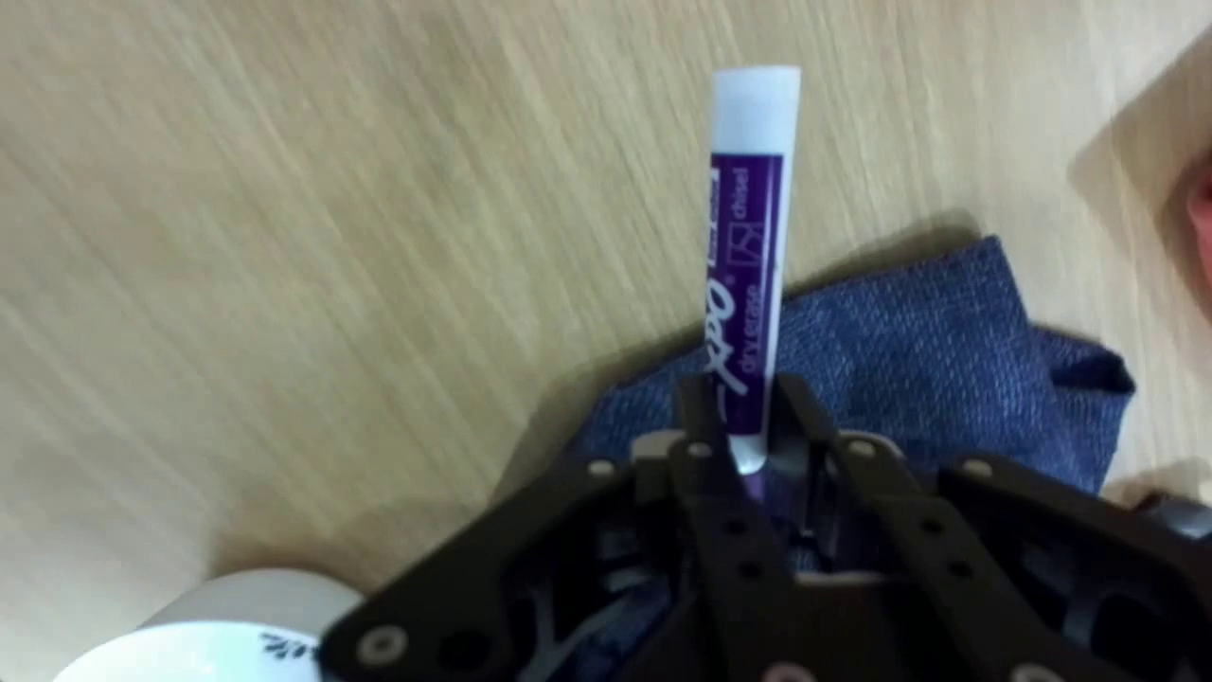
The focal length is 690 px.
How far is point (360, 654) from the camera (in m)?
0.080
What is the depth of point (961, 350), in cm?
26.3
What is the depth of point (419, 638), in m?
0.083
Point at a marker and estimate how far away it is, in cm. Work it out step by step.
Position in the image: (755, 112)
Edge pixels: (707, 268), (782, 271)
Size in pixels = √((782 − 707)² + (271 − 268)²) = 75 px
Actual size ≈ 1.5 cm
Depth = focal length × actual size ÷ size in pixels = 690 × 1.5 ÷ 75 = 13.8 cm
